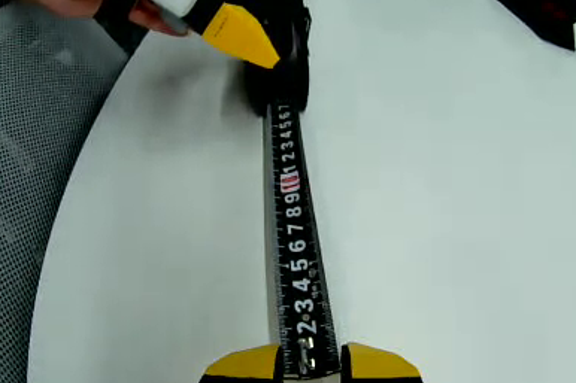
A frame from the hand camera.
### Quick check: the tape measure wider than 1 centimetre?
yes

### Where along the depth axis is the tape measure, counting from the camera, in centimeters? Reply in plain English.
The tape measure sits 12.2 centimetres from the camera.

